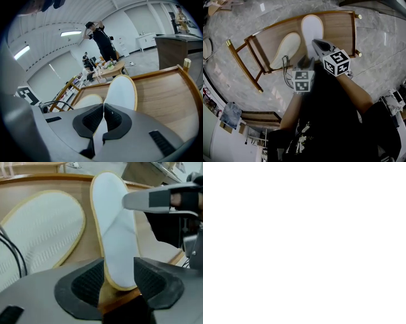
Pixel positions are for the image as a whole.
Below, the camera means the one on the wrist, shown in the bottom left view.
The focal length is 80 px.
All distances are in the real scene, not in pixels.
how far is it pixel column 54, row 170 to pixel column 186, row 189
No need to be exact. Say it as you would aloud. Nine hundred sixty-one millimetres
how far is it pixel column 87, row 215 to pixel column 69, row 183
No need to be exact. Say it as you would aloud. One hundred three millimetres
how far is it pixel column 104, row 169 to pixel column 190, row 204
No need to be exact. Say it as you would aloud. Two thousand eighty-eight millimetres
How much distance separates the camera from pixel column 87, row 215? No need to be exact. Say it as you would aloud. One hundred sixty-nine millimetres
